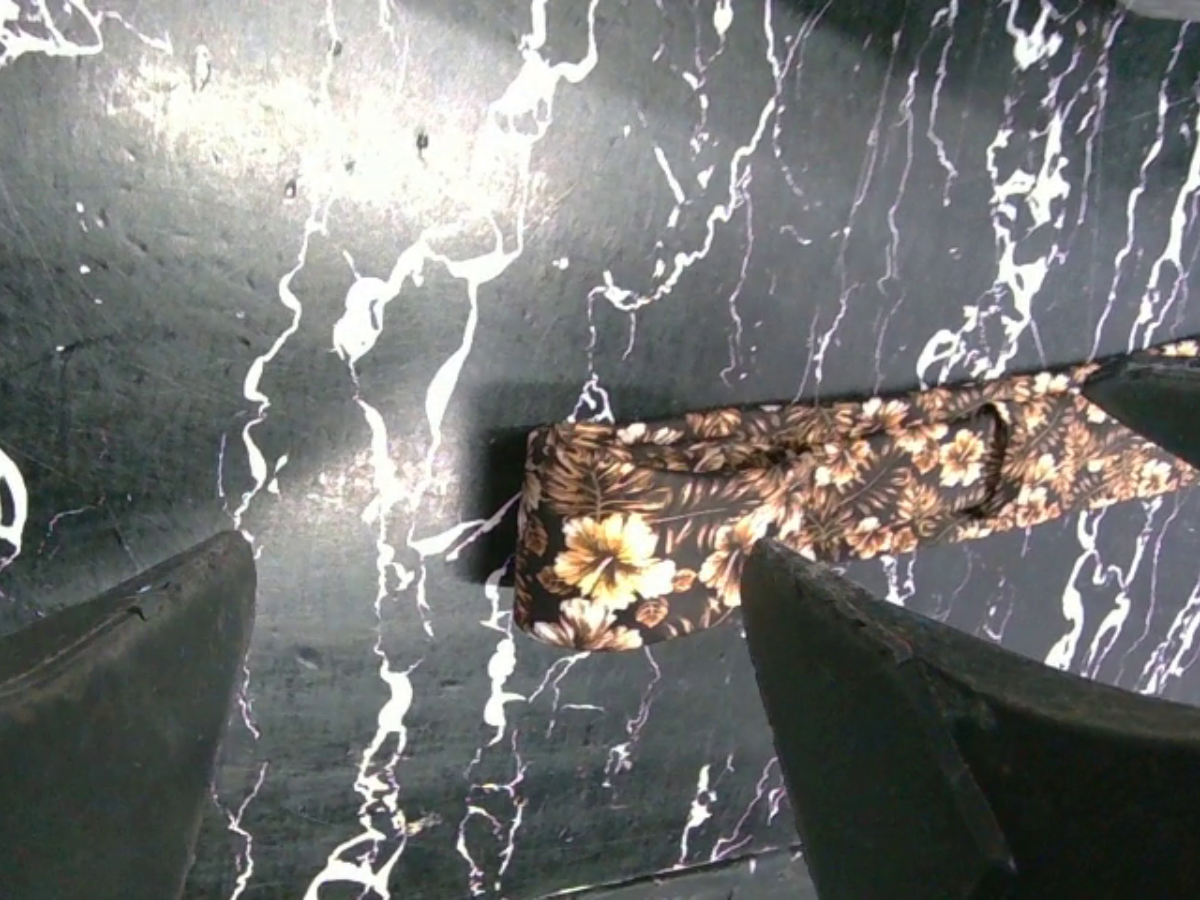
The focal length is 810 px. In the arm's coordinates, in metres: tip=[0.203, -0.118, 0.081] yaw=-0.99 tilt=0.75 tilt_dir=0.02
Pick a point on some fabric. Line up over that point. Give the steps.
Fabric: at (872, 477)
Going straight down, the gripper lands at: (376, 462)
Gap right in the picture: about 0.174 m
Gap up in the picture: about -0.022 m
Picture right, in the arm's axes = (cos(yaw), sin(yaw)) = (cos(-0.99), sin(-0.99)) = (0.549, -0.836)
Picture up, in the arm's axes = (-sin(yaw), cos(yaw)) = (0.836, 0.549)
Move = gap right * picture right + gap up * picture up = 0.174 * (0.549, -0.836) + (-0.022) * (0.836, 0.549) = (0.077, -0.158) m
Goal = tip + move = (0.203, -0.118) + (0.077, -0.158) = (0.280, -0.276) m
Distance to move = sqrt(0.077^2 + (-0.158)^2) = 0.176 m
Lined up already (within 0.02 m)? 0.176 >= 0.02, so no
